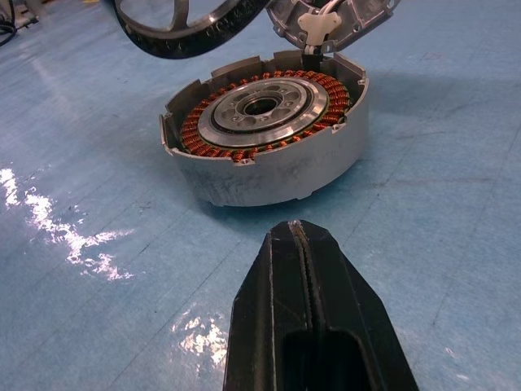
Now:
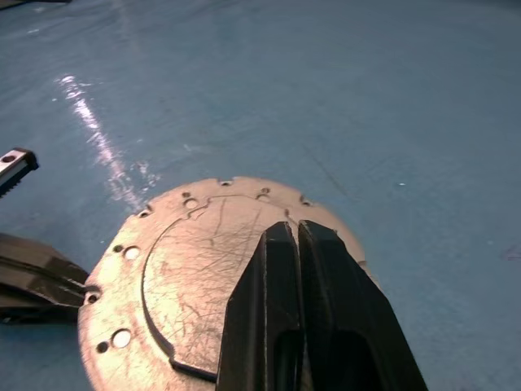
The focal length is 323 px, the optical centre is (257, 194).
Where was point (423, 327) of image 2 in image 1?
[369, 108]
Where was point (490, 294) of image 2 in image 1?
[404, 79]
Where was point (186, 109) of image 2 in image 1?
[135, 78]
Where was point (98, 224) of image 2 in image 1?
[91, 157]
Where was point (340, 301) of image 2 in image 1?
on the gripper
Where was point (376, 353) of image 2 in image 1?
on the gripper
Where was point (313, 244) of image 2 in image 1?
on the gripper
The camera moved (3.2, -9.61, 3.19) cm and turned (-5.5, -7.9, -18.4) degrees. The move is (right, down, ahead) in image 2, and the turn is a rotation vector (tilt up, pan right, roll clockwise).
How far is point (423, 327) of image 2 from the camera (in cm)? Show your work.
In image 1: (369, 108)
Lens distortion: small
With the camera's turn undone = (369, 108) rotated by (5.5, 7.9, 18.4) degrees = (454, 119)
Parallax in y = 119 − 327 = -208 px
Pixels from centre = 119 − 194 = -75 px
Depth = (focal length × move down − pixels from centre × move ahead) ÷ parallax = (323 × (-9.61) − (-75) × 3.19) ÷ (-208) = (-3104.03 − (-239.25)) ÷ (-208) = -2864.78 ÷ (-208) = 13.8 cm
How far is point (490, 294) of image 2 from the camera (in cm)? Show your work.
In image 1: (404, 79)
Lens distortion: small
With the camera's turn undone = (404, 79) rotated by (5.5, 7.9, 18.4) degrees = (506, 99)
Parallax in y = 99 − 294 = -195 px
Pixels from centre = 99 − 194 = -95 px
Depth = (focal length × move down − pixels from centre × move ahead) ÷ parallax = (323 × (-9.61) − (-95) × 3.19) ÷ (-195) = (-3104.03 − (-303.05)) ÷ (-195) = -2800.98 ÷ (-195) = 14.4 cm
